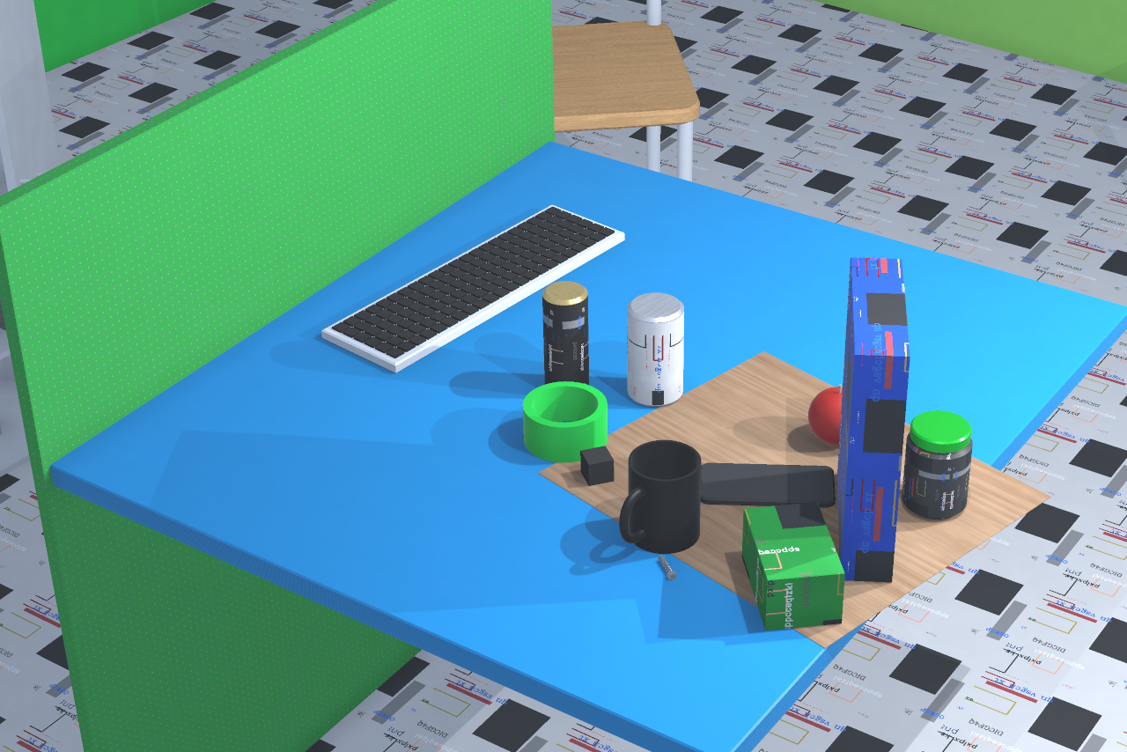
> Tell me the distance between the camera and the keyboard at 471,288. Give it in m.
around 2.71 m
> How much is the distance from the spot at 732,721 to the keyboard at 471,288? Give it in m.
around 0.86 m
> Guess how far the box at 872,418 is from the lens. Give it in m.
around 2.10 m
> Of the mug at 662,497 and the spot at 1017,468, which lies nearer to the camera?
the mug at 662,497
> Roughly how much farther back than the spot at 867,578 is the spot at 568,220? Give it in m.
around 0.66 m
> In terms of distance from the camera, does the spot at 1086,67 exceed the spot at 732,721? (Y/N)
Y
